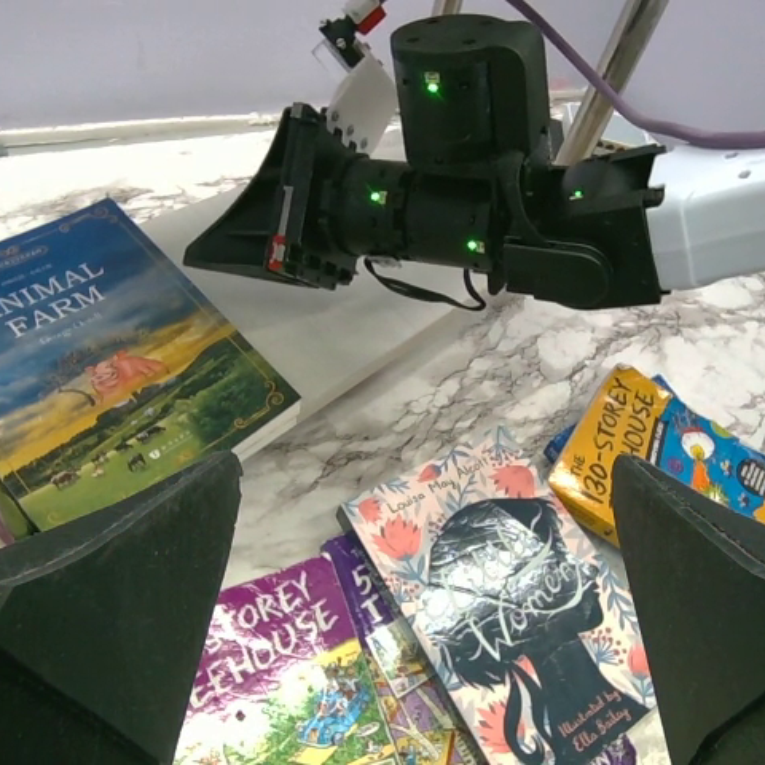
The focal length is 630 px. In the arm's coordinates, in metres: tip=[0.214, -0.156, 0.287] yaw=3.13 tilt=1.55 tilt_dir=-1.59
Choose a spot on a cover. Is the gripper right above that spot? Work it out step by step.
Cover: pixel (282, 692)
Where the gripper would land: (330, 701)
Error right in the picture ≈ -0.026 m
Error up in the picture ≈ 0.004 m
Picture right, in the arm's axes = (cos(yaw), sin(yaw)) = (cos(3.13), sin(3.13)) = (-1.000, 0.012)
Picture up, in the arm's axes = (-sin(yaw), cos(yaw)) = (-0.012, -1.000)
Move = error right × picture right + error up × picture up = -0.026 × (-1.000, 0.012) + 0.004 × (-0.012, -1.000) = (0.026, -0.004) m
New position = tip + move = (0.214, -0.156) + (0.026, -0.004) = (0.240, -0.160) m
Length of the move = √(0.026² + (-0.004)²) = 0.026 m
Lined up (within 0.02 m)? 0.026 ≥ 0.02, so no
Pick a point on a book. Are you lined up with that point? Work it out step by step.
Book: pixel (520, 617)
Where the gripper would land: (330, 701)
Error right in the picture ≈ 0.105 m
Error up in the picture ≈ 0.048 m
Picture right, in the arm's axes = (cos(yaw), sin(yaw)) = (cos(3.13), sin(3.13)) = (-1.000, 0.012)
Picture up, in the arm's axes = (-sin(yaw), cos(yaw)) = (-0.012, -1.000)
Move = error right × picture right + error up × picture up = 0.105 × (-1.000, 0.012) + 0.048 × (-0.012, -1.000) = (-0.106, -0.047) m
New position = tip + move = (0.214, -0.156) + (-0.106, -0.047) = (0.108, -0.203) m
Length of the move = √((-0.106)² + (-0.047)²) = 0.116 m
Lined up (within 0.02 m)? 0.116 ≥ 0.02, so no
